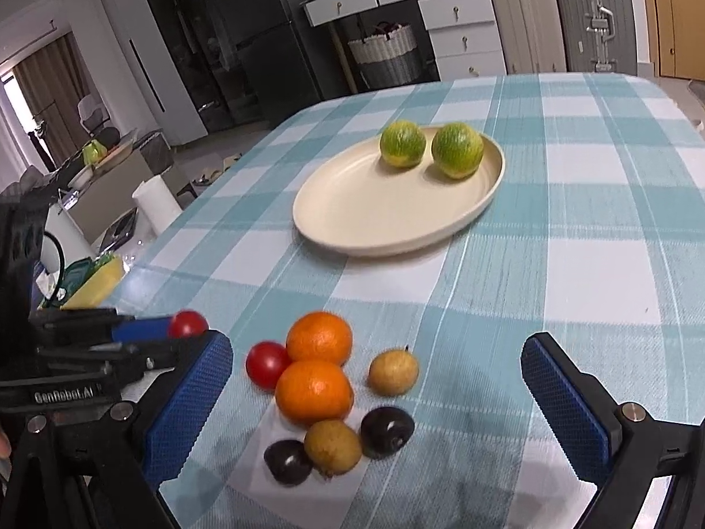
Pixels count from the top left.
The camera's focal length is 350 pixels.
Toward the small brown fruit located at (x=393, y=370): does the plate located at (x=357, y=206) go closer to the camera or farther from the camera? closer
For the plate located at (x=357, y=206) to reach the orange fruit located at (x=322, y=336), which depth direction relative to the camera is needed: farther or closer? closer
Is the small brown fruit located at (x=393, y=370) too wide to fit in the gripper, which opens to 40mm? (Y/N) N
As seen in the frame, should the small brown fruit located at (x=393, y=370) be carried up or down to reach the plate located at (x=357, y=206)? up
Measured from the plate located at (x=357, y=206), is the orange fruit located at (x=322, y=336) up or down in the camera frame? down
